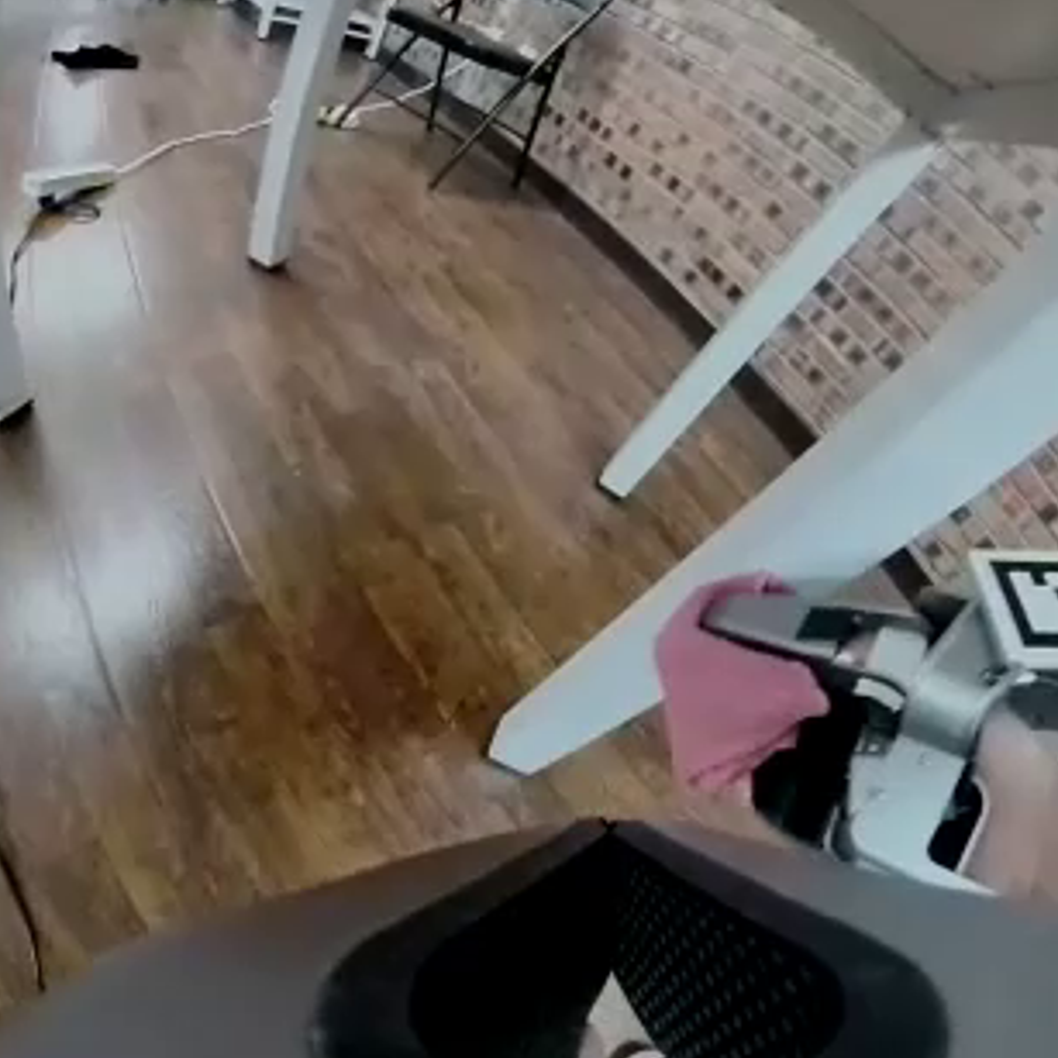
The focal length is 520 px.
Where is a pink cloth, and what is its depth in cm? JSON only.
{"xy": [739, 704], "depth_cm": 21.7}
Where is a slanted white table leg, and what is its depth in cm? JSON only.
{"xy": [914, 442], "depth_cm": 20.4}
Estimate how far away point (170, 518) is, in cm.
47.5
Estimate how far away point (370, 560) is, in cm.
58.5
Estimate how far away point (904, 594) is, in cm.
132.7
